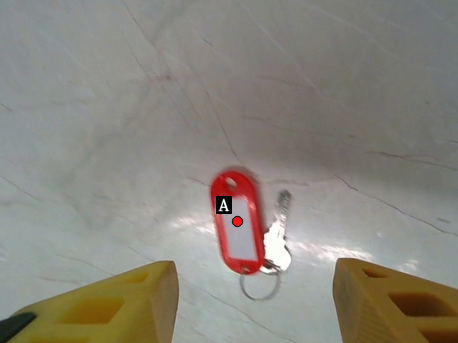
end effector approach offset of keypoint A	1.9 inches.
